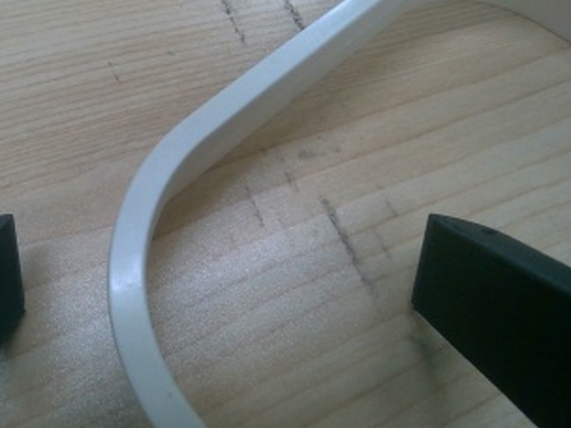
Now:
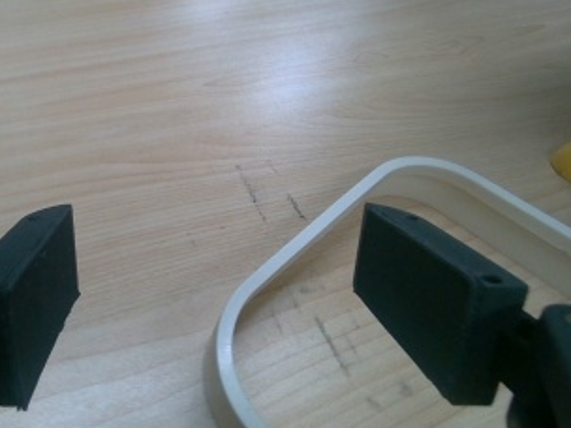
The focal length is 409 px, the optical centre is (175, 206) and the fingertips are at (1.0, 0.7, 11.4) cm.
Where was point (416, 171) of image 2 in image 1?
out of view
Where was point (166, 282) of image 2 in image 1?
[64, 143]
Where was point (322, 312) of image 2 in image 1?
[334, 190]
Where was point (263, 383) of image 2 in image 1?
[226, 312]
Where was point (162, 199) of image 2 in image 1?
[70, 10]
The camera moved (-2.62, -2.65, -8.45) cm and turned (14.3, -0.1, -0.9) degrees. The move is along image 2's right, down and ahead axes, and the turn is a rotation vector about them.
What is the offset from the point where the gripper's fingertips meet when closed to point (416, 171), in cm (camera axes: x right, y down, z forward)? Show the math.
Same point in image 1: out of view, so can't triangulate
Depth by eye ≈ 21.6 cm
Right of the camera = (x − centre x) × depth ÷ focal length = (416 − 175) × 21.6 ÷ 409 = 12.7 cm
Down from the camera = (y − centre y) × depth ÷ focal length = (171 − 206) × 21.6 ÷ 409 = -1.8 cm
Offset = (right, down, depth) − fingertips = (12.7, -1.8, 21.6) − (1.0, 0.7, 11.4) = (11.7, -2.5, 10.2) cm
If I closed now, would that point be between the fingertips? no
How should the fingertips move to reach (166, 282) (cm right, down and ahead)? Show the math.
Same point in image 1: (64, 143)
Lens distortion: small
With the camera's turn undone = (64, 143) rotated by (-14.3, 0.1, 0.9) degrees = (66, 244)
Shift in x = 66 − 166 = -100 px
Pixels from centre = 66 − 175 = -109 px
Depth = (focal length × move right − pixels from centre × move ahead) ÷ shift = (409 × (-2.62) − (-109) × (-8.45)) ÷ (-100) = (-1071.58 − 921.05) ÷ (-100) = -1992.63 ÷ (-100) = 19.9 cm
Right of the camera = (x − centre x) × depth ÷ focal length = (166 − 175) × 19.9 ÷ 409 = -0.4 cm
Down from the camera = (y − centre y) × depth ÷ focal length = (282 − 206) × 19.9 ÷ 409 = 3.7 cm
Offset = (right, down, depth) − fingertips = (-0.4, 3.7, 19.9) − (1.0, 0.7, 11.4) = (-1.4, 3.0, 8.5) cm
If I closed now, would that point be between the fingertips? no
